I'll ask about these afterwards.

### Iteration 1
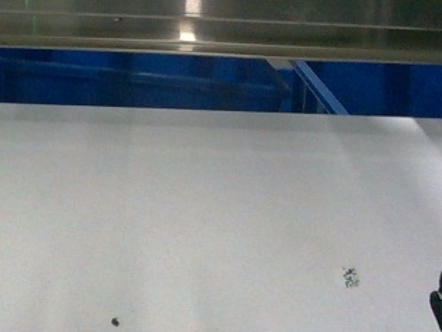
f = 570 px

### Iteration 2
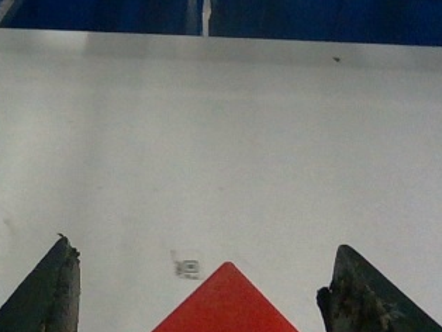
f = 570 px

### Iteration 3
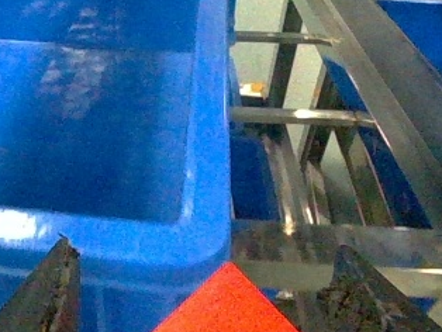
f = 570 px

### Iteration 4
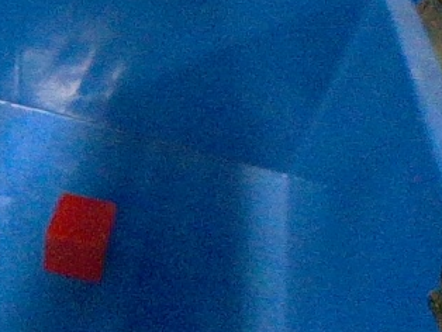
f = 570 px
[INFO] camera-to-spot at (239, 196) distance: 43.1 centimeters
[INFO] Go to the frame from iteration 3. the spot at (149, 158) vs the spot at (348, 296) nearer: the spot at (348, 296)
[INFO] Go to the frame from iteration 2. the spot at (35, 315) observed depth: 7.4 centimeters
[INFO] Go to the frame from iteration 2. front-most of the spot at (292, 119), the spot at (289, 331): the spot at (289, 331)
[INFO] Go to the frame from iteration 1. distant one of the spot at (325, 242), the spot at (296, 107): the spot at (296, 107)
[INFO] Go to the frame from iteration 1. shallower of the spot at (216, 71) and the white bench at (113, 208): the white bench at (113, 208)
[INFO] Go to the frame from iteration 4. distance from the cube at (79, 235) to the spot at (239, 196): 14.6 centimeters
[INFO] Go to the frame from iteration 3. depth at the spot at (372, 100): 66.2 centimeters
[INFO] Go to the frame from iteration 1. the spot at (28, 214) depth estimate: 42.1 centimeters
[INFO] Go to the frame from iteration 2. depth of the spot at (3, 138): 39.1 centimeters
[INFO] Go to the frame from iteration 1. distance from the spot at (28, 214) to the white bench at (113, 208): 6.5 centimeters
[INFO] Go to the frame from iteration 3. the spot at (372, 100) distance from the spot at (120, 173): 32.8 centimeters
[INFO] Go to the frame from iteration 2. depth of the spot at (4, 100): 41.8 centimeters
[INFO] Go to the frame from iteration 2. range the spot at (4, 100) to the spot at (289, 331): 39.1 centimeters
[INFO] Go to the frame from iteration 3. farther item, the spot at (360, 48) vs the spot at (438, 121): the spot at (360, 48)
